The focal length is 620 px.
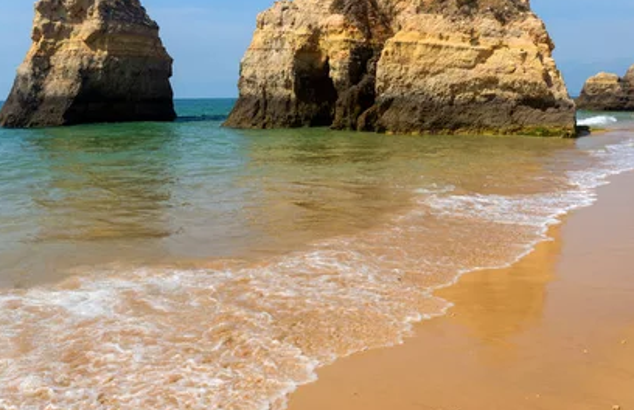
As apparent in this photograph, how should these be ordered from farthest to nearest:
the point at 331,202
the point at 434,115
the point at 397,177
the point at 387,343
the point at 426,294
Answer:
the point at 434,115, the point at 397,177, the point at 331,202, the point at 426,294, the point at 387,343

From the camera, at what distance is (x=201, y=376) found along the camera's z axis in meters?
4.04

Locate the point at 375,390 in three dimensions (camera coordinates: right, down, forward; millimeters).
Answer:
(361, 1145, 3795)

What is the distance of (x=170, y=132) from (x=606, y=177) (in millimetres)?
22291

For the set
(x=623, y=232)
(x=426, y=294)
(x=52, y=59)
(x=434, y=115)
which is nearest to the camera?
(x=426, y=294)

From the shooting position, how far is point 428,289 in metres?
5.78

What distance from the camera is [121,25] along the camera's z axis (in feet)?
124

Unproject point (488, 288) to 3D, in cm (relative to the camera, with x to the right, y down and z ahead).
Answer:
(164, 79, 578)

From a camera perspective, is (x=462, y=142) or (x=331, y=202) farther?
(x=462, y=142)

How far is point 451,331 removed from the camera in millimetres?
4721

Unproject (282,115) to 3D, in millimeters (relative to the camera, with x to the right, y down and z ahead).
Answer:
(-1778, -4639, 32365)

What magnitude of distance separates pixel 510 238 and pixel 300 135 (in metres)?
19.7

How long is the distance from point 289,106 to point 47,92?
15.2m

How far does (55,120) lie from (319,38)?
16.8m

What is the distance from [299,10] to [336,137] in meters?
9.07

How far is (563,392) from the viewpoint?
3.63 m

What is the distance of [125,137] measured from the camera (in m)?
28.0

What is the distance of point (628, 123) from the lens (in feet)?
120

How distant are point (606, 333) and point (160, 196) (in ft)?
29.1

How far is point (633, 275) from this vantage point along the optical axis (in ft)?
19.4

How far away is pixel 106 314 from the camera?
17.2ft

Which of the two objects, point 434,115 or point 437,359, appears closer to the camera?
point 437,359

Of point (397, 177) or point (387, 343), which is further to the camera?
point (397, 177)
